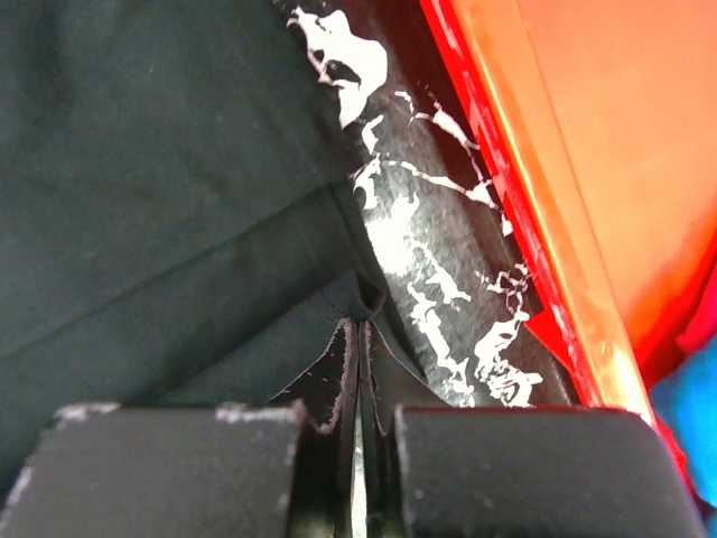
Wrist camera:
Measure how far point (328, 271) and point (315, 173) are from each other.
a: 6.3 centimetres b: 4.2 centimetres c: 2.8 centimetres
b
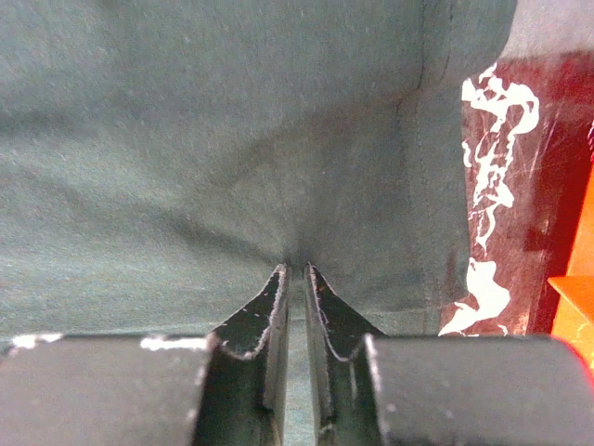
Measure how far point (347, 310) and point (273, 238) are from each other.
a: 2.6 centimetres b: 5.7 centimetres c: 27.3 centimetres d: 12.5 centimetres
b
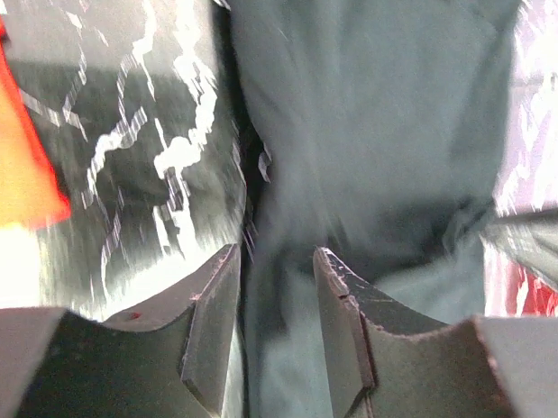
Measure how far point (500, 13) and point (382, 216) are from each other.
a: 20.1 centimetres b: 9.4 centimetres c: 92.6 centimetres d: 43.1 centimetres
a
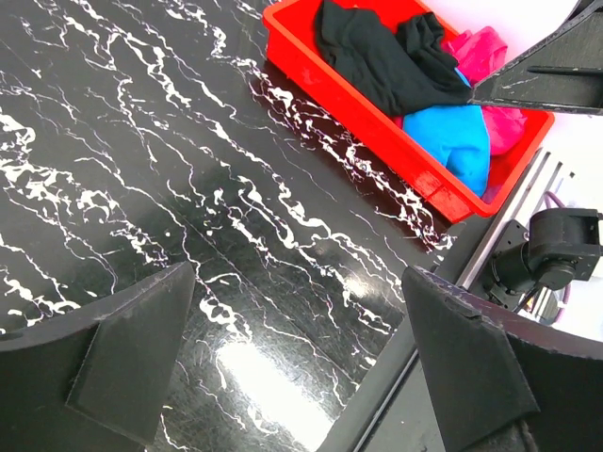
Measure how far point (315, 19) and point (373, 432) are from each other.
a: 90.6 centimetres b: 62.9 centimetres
b
